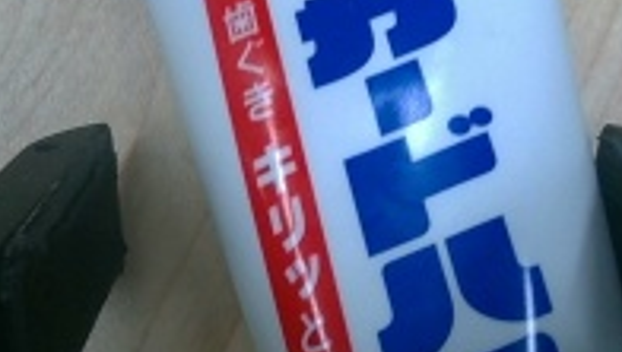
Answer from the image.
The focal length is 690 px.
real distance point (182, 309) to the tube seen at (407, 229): 4.0 cm
